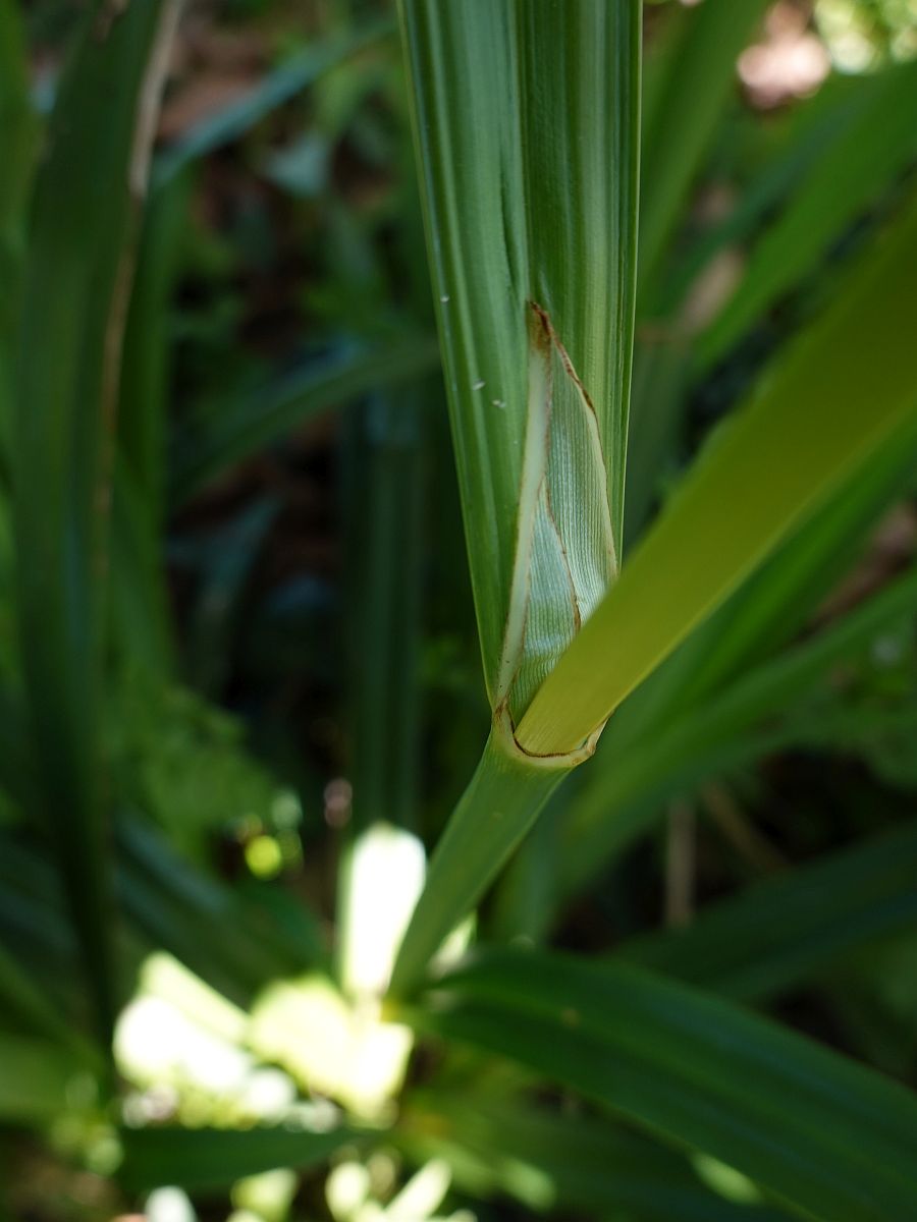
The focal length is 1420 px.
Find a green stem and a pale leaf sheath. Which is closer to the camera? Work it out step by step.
Green stem: at (475, 848), depth ≈ 16.0 cm
Pale leaf sheath: at (555, 521), depth ≈ 13.7 cm
Compare the depths: 13.7 < 16.0
Answer: pale leaf sheath
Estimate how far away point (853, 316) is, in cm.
10.5
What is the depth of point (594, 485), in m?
0.137
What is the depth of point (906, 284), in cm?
10.3
